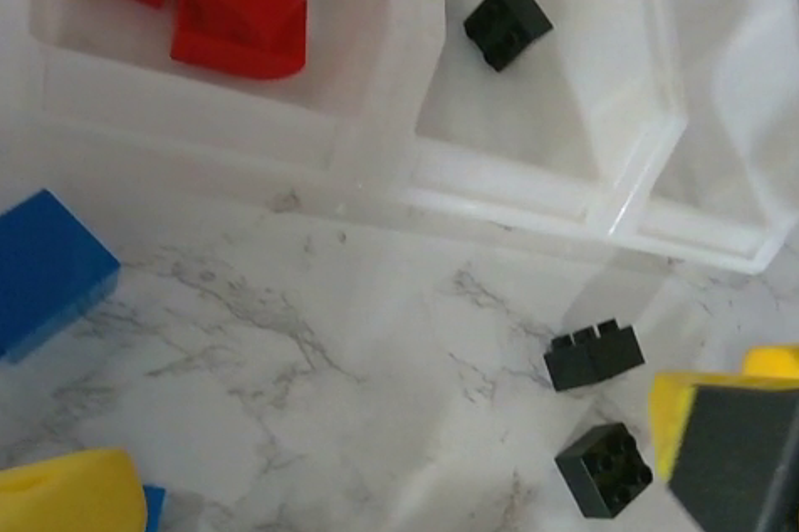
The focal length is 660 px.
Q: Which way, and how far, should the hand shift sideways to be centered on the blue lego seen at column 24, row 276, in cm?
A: left 12.9 centimeters
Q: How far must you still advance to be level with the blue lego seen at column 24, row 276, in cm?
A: 9.3 centimeters
